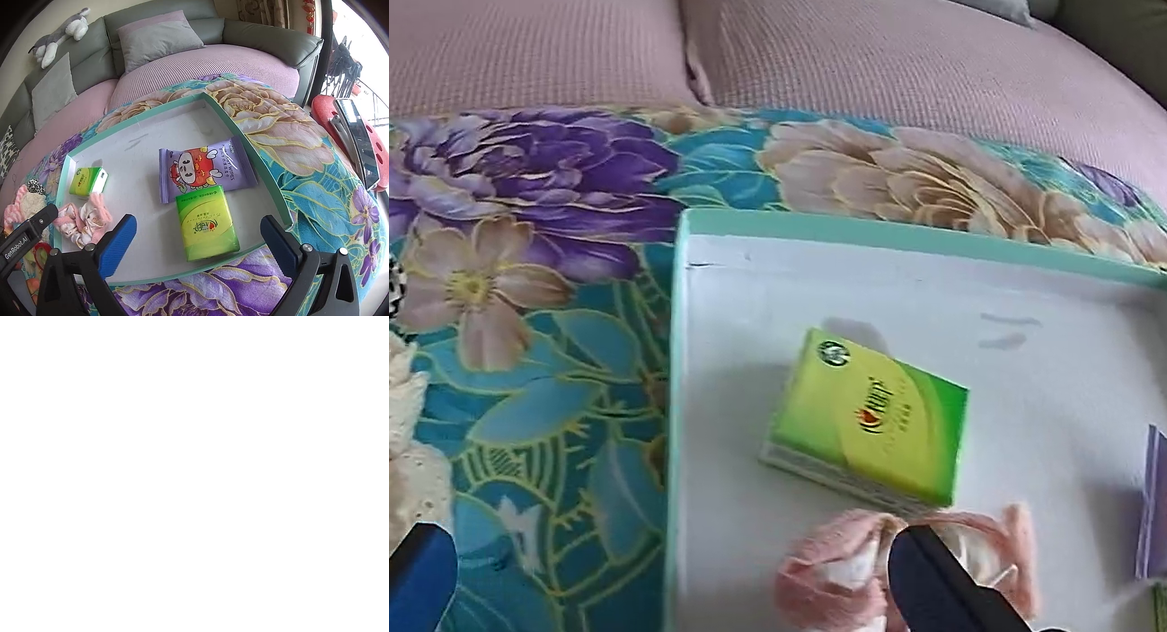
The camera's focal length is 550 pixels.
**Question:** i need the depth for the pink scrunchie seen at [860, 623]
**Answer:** The camera is 0.119 m from the pink scrunchie seen at [860, 623].

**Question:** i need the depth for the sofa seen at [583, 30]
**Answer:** The camera is 0.417 m from the sofa seen at [583, 30].

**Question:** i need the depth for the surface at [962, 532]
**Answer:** The camera is 0.152 m from the surface at [962, 532].

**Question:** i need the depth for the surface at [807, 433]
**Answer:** The camera is 0.170 m from the surface at [807, 433].

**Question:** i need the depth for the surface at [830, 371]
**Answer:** The camera is 0.184 m from the surface at [830, 371].

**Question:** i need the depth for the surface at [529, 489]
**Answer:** The camera is 0.162 m from the surface at [529, 489].

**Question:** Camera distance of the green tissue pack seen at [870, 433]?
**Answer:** Roughly 0.172 m.

